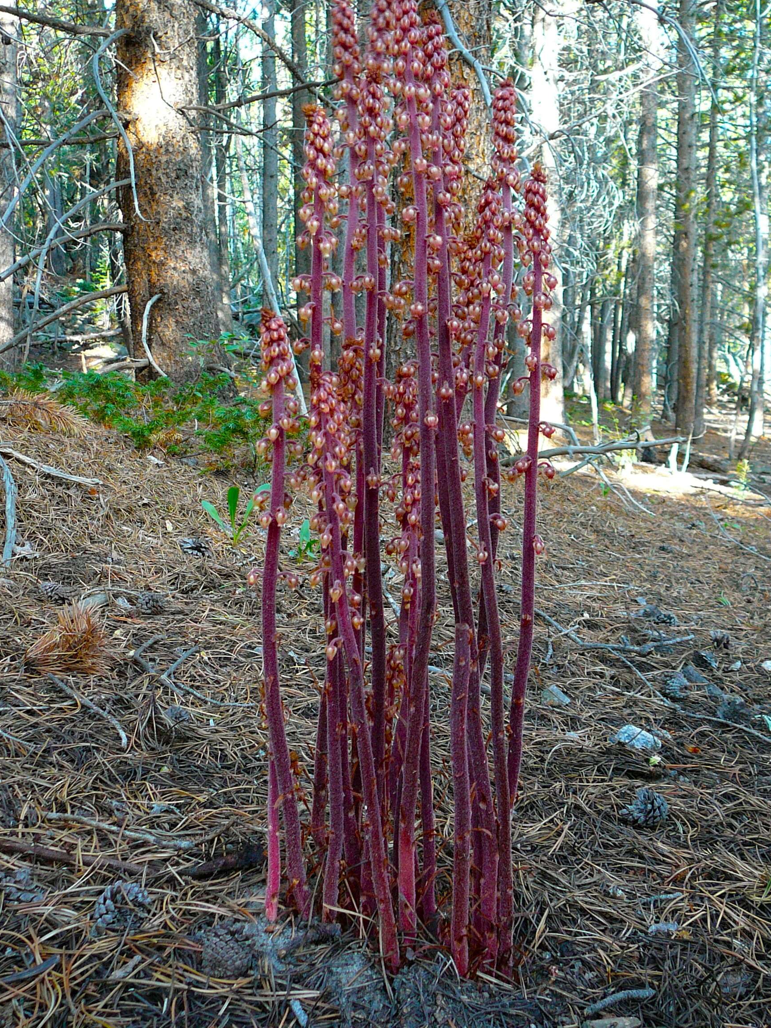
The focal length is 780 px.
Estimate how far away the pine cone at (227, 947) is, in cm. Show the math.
Endpoints: (227, 924), (227, 978)
True span: about 9.9 cm
Span in the image = 978 - 924 = 54 px
Distance = focal length * true span / span in the image = 780 * 9.9 / 54 = 143.0 cm
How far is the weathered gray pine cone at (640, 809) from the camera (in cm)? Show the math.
Endpoints: (619, 811), (667, 811)
True span: about 13.0 cm
Span in the image = 667 - 619 = 48 px
Distance = focal length * true span / span in the image = 780 * 13.0 / 48 = 211.2 cm
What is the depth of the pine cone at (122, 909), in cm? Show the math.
Endpoints: (94, 906), (151, 906)
True span: about 11.1 cm
Span in the image = 151 - 94 = 57 px
Distance = focal length * true span / span in the image = 780 * 11.1 / 57 = 151.9 cm
